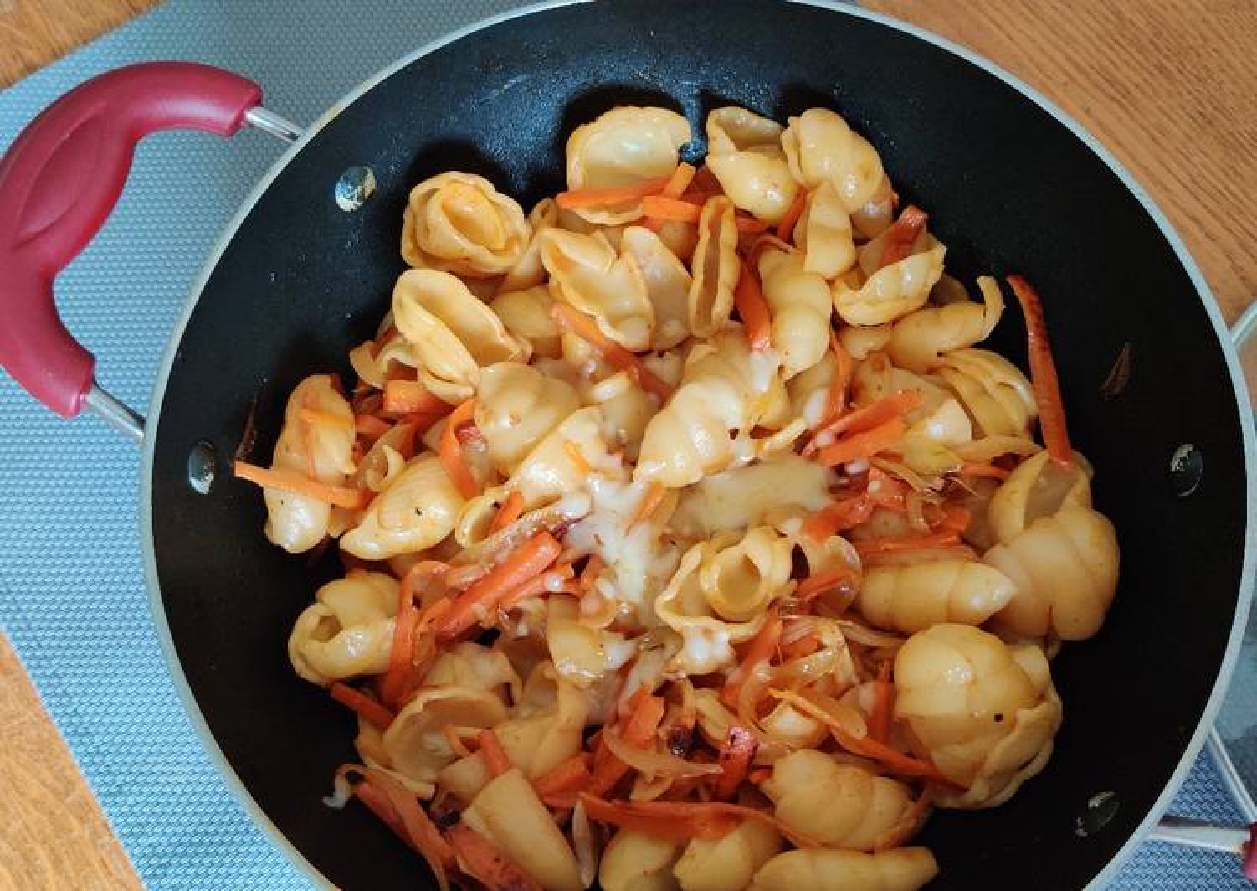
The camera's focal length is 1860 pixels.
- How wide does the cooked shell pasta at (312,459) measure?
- around 2.1 cm
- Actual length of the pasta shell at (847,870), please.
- around 4.4 cm
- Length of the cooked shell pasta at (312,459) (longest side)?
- around 4.9 cm
